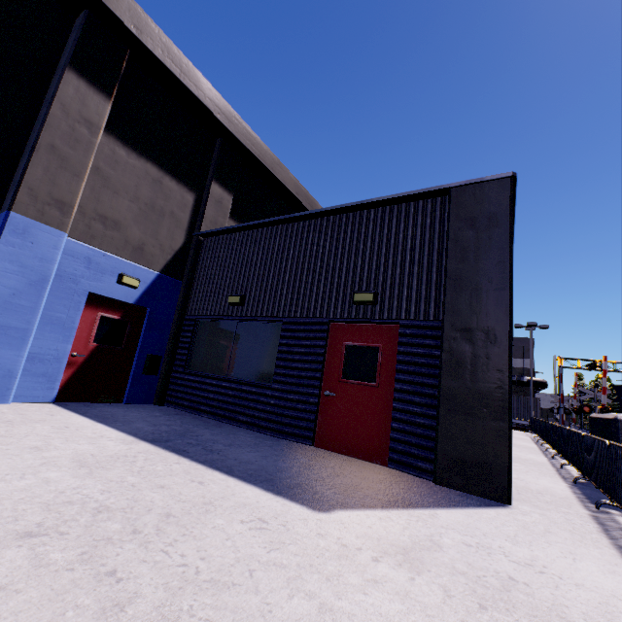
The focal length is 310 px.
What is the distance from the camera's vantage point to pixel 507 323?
467 cm

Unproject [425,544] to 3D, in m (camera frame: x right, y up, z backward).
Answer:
(1.01, -2.06, -2.75)

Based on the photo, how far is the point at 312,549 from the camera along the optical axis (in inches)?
94.3

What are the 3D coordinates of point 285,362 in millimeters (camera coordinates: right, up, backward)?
(-565, -1141, -6824)

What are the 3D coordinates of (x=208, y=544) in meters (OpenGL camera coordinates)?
(-0.74, -1.70, -2.26)

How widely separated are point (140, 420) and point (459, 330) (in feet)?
20.3

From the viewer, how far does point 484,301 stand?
16.1ft

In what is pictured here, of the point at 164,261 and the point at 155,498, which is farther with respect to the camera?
the point at 164,261

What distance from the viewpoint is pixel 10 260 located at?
586 centimetres

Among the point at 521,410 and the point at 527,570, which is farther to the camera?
the point at 521,410

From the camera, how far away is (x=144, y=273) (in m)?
8.24

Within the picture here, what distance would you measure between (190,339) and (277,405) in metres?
3.57

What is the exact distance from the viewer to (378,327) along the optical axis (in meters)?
6.04

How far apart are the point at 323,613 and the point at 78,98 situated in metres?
9.57

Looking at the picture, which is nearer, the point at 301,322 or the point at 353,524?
the point at 353,524

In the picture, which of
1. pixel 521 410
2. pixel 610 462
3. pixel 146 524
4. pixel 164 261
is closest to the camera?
pixel 146 524

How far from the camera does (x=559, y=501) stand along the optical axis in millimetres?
4809

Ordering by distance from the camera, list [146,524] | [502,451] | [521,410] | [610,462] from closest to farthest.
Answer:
[146,524], [502,451], [610,462], [521,410]

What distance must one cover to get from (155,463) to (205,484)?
35.0 inches

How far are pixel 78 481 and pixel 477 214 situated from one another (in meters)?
6.49

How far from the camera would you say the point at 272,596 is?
6.01 feet

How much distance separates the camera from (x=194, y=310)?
8.91 m

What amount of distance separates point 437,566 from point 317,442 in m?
3.79
